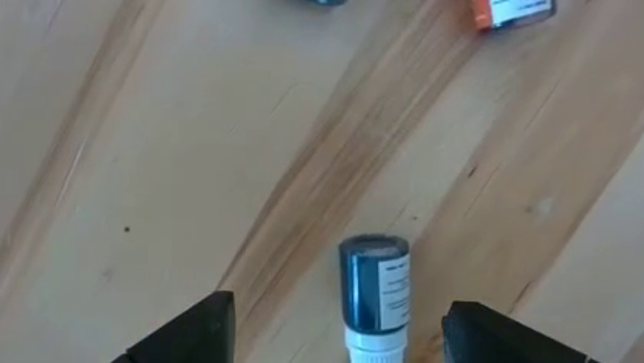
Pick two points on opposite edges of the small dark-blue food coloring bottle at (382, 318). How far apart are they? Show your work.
Real size ≈ 1.8 cm
Edges: (343, 318), (409, 318)
Size in pixels = 409 - 343 = 66 px
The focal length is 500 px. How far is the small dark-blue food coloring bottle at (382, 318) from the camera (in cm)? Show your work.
Depth = focal length × real size / size in pixels = 500 × 1.8 / 66 = 13.6 cm
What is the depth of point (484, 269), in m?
0.152
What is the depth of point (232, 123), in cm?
13.2
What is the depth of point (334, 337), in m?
0.151
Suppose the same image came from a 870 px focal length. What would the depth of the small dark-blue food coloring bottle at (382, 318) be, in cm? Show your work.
Depth = focal length × real size / size in pixels = 870 × 1.8 / 66 = 23.7 cm
